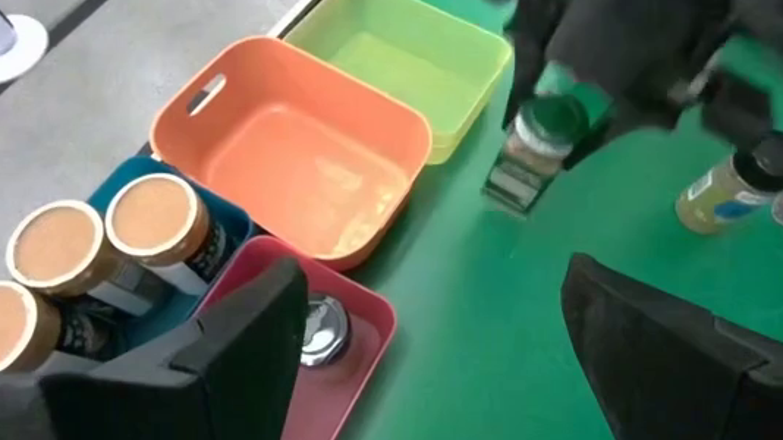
from the fingertips, is the green-capped spice jar at (540,143) under 500 millimetres away

Yes

